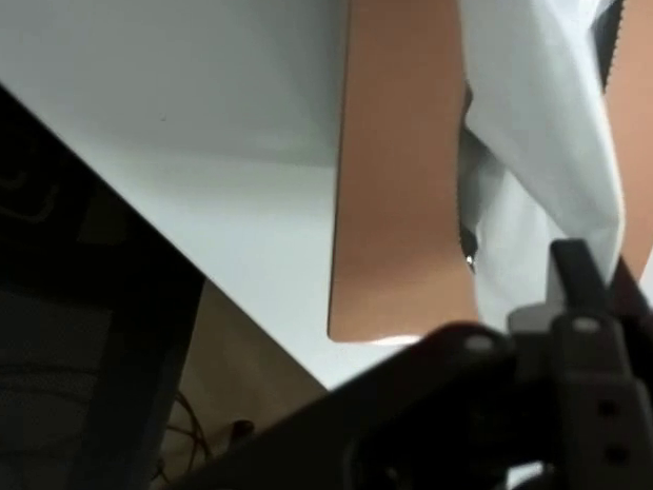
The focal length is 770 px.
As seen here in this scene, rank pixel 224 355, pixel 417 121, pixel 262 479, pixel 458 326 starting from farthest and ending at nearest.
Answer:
pixel 224 355, pixel 417 121, pixel 458 326, pixel 262 479

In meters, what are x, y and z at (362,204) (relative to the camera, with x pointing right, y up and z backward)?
(0.013, 0.014, -0.264)

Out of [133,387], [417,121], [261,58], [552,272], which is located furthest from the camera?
[133,387]

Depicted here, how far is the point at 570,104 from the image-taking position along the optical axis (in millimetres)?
148

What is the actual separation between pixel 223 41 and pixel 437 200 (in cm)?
14.8

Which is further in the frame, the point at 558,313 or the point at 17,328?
the point at 17,328

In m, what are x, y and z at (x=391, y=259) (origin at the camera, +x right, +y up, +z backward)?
(0.024, -0.005, -0.280)

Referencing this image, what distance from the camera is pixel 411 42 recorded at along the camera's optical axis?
0.729ft

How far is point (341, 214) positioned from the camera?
267mm

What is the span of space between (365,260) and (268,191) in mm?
141

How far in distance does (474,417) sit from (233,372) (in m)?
1.57

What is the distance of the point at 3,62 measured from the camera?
14.66 inches

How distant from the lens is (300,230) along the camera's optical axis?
42.6 cm

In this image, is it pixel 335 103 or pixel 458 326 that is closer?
pixel 458 326

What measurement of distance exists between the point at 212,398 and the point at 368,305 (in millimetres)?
1478

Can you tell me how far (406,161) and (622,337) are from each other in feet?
0.46

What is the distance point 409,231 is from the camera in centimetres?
27.1

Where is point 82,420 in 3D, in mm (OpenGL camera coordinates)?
(-150, -109, -520)

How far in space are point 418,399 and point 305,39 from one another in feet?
0.89

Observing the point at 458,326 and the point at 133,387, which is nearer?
the point at 458,326

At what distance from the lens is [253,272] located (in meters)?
0.45

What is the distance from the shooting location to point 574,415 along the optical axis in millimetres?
94

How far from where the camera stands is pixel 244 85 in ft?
1.21
